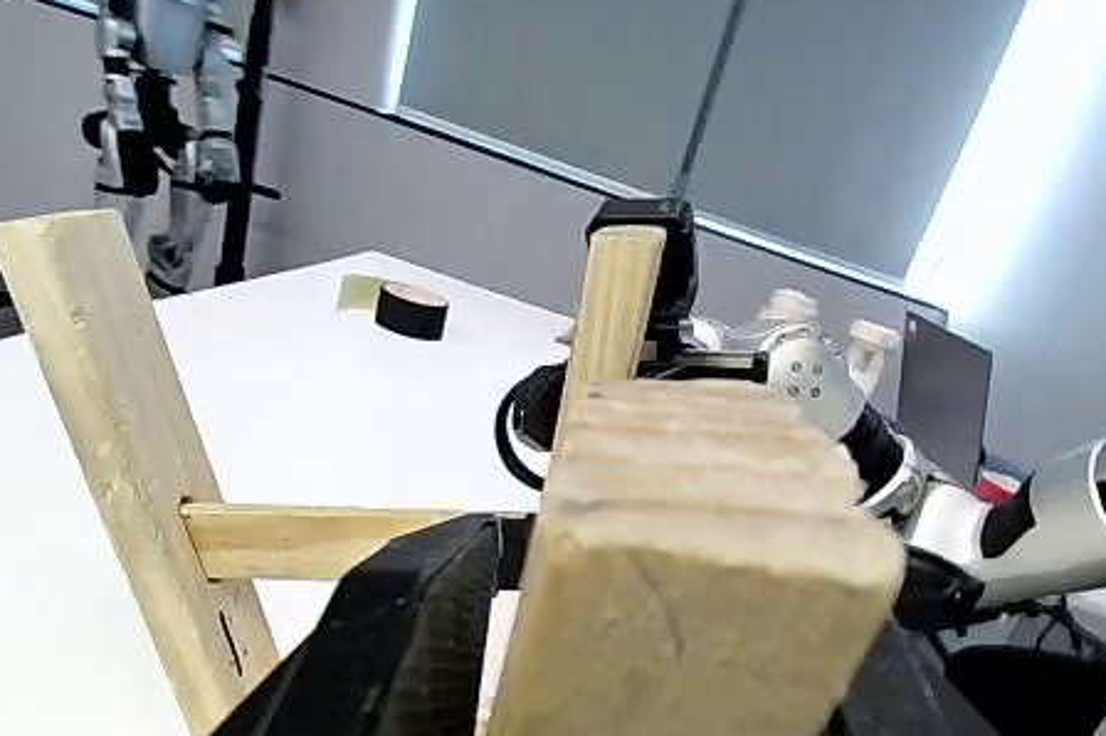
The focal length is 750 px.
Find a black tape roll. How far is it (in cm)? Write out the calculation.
Position in the image: (411, 309)
Edges: (379, 303), (446, 320)
Size in pixels = √((446 - 379)² + (320 - 303)²) = 69 px
Real size ≈ 8.2 cm
Depth = focal length · real size / size in pixels = 750 · 8.2 / 69 = 89.1 cm
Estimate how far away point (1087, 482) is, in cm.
39.9
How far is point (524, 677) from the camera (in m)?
0.06
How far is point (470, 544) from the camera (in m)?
0.09
